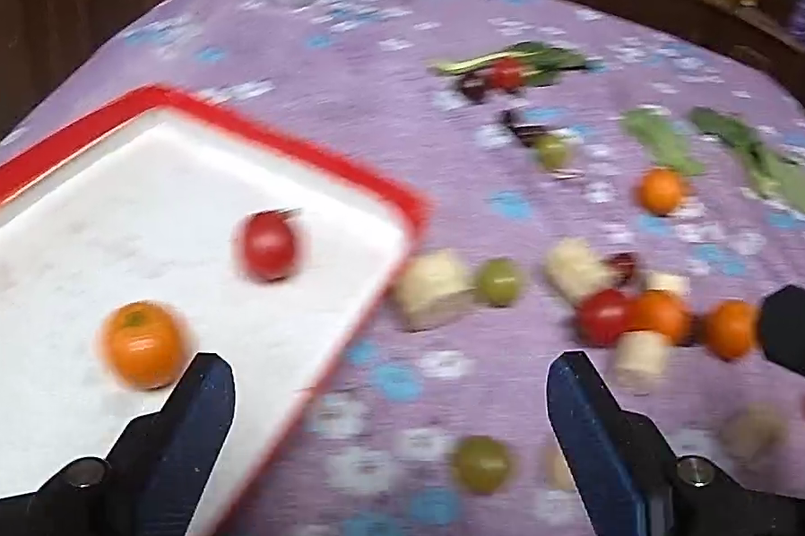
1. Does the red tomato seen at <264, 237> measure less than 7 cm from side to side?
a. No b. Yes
b. Yes
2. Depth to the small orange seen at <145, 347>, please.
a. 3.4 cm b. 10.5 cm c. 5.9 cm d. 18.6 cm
d. 18.6 cm
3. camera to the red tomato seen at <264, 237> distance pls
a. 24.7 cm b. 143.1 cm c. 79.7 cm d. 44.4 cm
a. 24.7 cm
